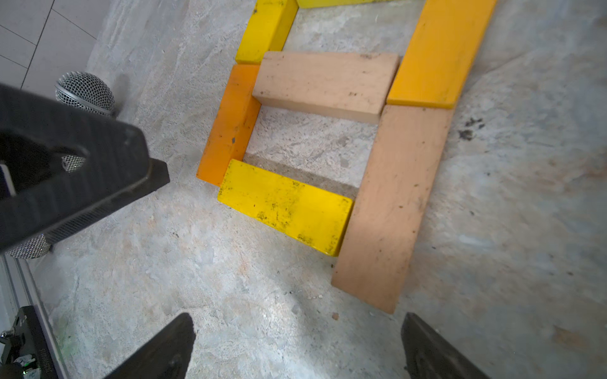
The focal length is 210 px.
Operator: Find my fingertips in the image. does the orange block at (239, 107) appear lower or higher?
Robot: Higher
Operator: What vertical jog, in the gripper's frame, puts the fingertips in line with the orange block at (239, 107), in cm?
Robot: 7.5 cm up
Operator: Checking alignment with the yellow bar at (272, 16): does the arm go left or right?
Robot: Left
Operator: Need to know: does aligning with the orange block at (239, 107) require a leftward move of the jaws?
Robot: Yes
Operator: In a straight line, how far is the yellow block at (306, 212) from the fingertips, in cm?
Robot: Approx. 5.4 cm
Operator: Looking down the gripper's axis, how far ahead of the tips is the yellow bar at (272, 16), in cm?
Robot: Approx. 13.6 cm
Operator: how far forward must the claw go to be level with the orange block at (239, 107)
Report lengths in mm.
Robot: Approx. 113 mm
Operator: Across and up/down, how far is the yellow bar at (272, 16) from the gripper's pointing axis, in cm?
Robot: 1.8 cm left / 13.2 cm up
